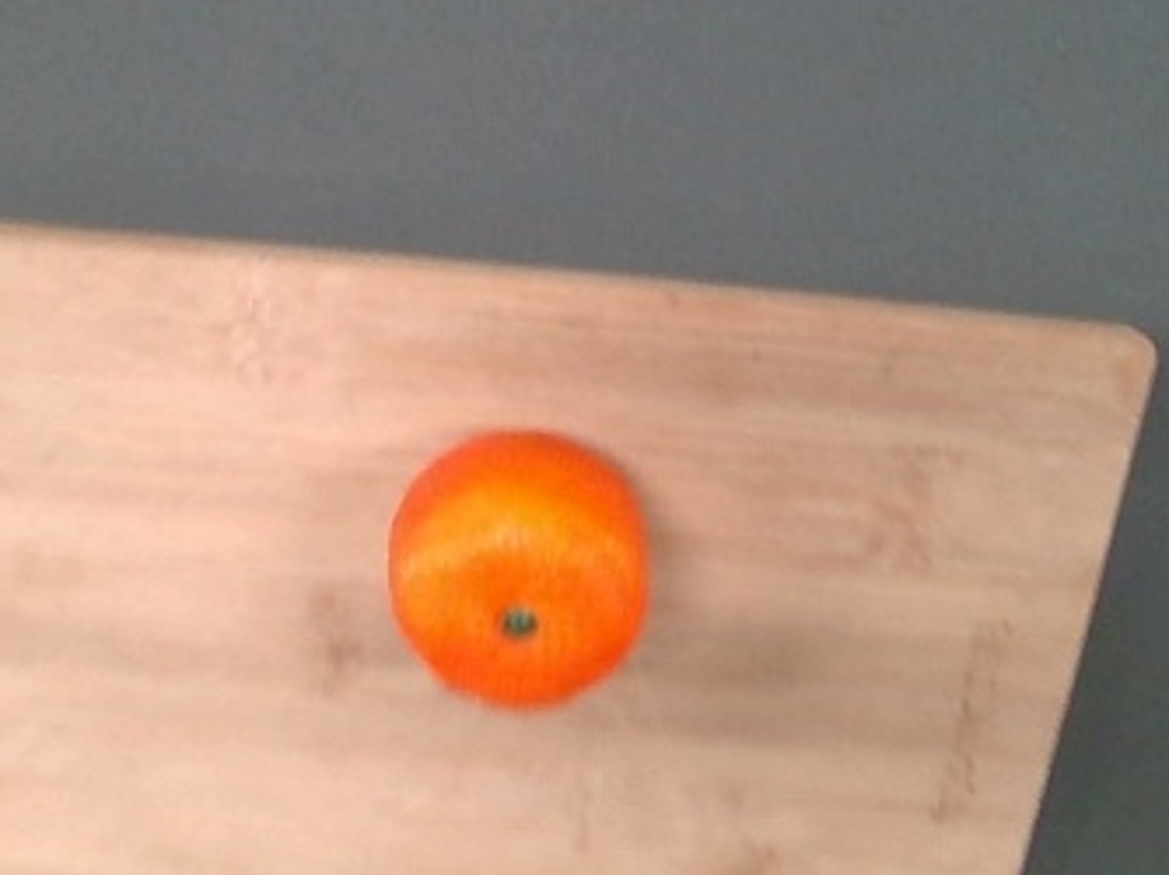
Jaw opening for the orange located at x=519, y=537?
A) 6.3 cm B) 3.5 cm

A)

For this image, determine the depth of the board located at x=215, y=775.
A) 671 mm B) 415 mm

B)

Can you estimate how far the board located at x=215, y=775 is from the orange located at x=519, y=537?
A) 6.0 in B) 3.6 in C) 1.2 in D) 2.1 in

A)

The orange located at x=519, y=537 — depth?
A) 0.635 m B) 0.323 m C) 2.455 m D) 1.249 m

B)

